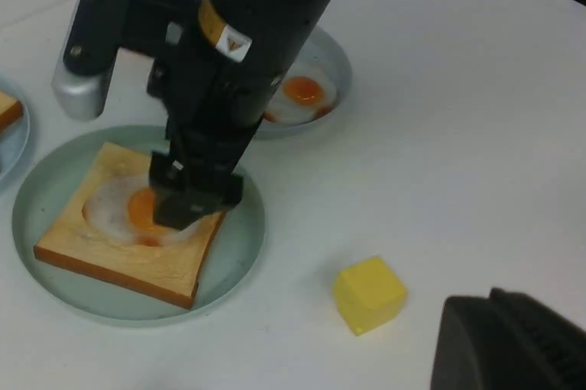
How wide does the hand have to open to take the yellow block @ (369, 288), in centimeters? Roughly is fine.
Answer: 5 centimeters
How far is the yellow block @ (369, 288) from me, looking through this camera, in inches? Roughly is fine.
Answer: 18 inches
